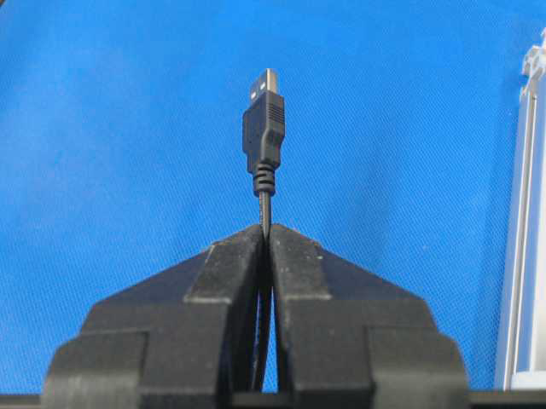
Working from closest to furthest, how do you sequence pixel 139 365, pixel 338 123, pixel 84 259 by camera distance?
pixel 139 365 → pixel 84 259 → pixel 338 123

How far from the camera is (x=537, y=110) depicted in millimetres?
237

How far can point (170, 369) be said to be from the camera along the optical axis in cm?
7.8

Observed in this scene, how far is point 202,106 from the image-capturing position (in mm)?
254

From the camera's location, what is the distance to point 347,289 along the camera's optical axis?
0.099 m

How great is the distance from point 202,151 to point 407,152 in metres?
0.090

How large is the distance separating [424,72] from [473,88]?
0.078 ft

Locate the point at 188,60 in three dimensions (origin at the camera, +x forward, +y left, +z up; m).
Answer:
(0.265, 0.039, 0.073)

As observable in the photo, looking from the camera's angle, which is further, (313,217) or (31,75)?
(31,75)

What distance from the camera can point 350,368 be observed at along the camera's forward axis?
0.077 m

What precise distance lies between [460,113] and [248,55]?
4.05 inches

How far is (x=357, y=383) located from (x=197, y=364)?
0.022m

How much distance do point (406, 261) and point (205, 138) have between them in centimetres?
10.2

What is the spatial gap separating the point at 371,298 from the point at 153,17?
0.230 m

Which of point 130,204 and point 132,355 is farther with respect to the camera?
point 130,204

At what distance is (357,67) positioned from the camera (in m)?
0.264

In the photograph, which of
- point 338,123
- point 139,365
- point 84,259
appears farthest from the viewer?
point 338,123

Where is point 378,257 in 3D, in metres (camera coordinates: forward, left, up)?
(0.225, -0.044, -0.018)

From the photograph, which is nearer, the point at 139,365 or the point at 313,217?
the point at 139,365

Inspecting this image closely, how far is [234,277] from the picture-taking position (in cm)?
10.8

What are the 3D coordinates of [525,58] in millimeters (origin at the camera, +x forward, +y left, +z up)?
(265, -122, 74)

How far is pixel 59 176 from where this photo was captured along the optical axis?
238 millimetres

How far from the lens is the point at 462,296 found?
21.9 cm
